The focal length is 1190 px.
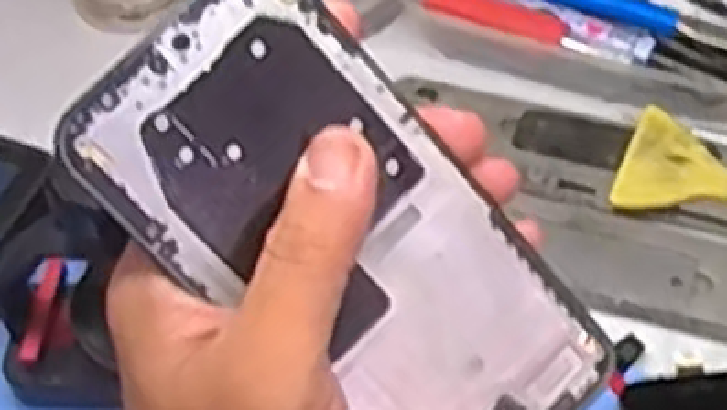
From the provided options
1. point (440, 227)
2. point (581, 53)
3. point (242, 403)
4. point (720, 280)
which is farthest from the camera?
point (581, 53)

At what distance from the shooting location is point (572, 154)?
49.2 cm

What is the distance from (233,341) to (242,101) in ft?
0.20

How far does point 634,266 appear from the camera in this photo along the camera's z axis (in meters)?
0.46

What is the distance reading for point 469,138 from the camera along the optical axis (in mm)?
317

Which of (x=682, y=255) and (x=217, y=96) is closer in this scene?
(x=217, y=96)

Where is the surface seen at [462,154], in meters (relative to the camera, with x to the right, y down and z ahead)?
(0.026, -0.013, 0.318)

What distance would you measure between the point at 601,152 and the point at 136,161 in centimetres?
25.1

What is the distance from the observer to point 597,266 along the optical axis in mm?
462

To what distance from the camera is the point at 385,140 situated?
0.31 m

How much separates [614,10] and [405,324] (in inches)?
10.23

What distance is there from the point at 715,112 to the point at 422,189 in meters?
0.24

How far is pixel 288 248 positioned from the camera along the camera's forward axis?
28.9 centimetres

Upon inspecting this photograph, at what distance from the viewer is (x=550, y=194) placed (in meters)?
0.48

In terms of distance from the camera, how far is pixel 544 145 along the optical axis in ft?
1.63

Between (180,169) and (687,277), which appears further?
(687,277)

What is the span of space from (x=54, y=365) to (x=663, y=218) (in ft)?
0.78

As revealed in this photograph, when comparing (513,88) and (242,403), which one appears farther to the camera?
(513,88)

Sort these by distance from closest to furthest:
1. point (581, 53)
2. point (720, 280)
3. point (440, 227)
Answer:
point (440, 227), point (720, 280), point (581, 53)

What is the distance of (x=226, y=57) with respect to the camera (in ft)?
0.98

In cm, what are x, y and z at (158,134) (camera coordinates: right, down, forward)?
(-5.0, -1.7, 29.4)

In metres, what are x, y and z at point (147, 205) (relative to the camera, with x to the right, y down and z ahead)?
(-0.053, 0.000, 0.295)

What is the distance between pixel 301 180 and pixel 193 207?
1.08 inches
